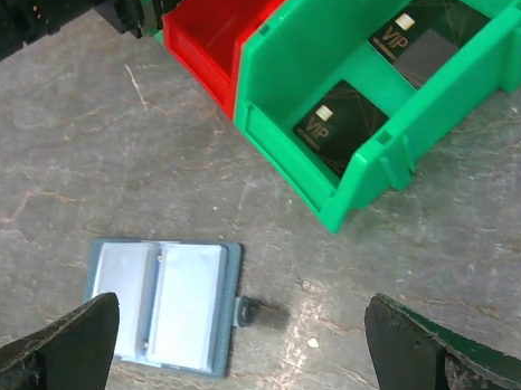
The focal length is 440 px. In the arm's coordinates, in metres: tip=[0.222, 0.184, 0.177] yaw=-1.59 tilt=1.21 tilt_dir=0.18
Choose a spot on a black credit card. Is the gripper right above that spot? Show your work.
Black credit card: at (425, 34)
Where the gripper would land: (353, 338)
Gap right in the image ≈ 0.070 m
Gap up in the image ≈ 0.202 m
Image right, in the arm's axes = (cos(yaw), sin(yaw)) = (cos(-1.59), sin(-1.59)) = (-0.019, -1.000)
Image up, in the arm's axes = (-sin(yaw), cos(yaw)) = (1.000, -0.019)
Move = gap right × image right + gap up × image up = 0.070 × (-0.019, -1.000) + 0.202 × (1.000, -0.019) = (0.201, -0.074) m
New position = tip + move = (0.222, 0.184) + (0.201, -0.074) = (0.423, 0.110) m
Length of the move = √(0.201² + (-0.074)²) = 0.214 m
Lined up (within 0.02 m)? 0.214 ≥ 0.02, so no
